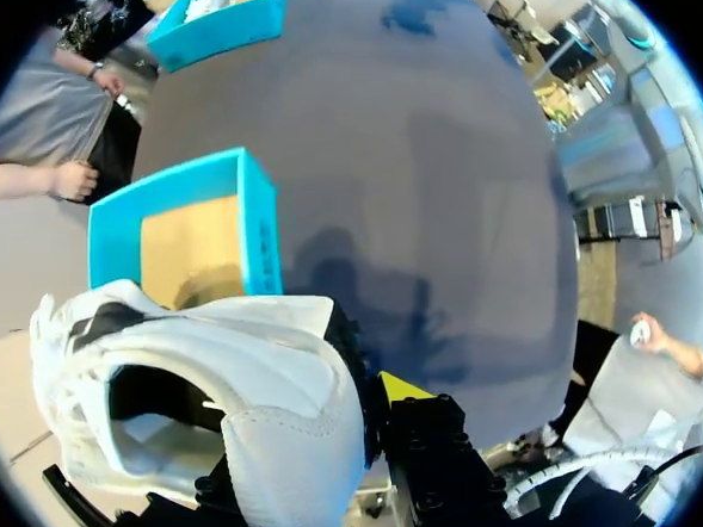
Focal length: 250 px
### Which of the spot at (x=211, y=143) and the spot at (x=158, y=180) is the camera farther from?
The spot at (x=211, y=143)

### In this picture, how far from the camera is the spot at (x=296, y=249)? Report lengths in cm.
38.5 cm

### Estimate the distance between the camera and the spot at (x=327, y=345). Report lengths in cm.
9.4 cm

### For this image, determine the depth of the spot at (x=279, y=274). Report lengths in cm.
37.9 cm

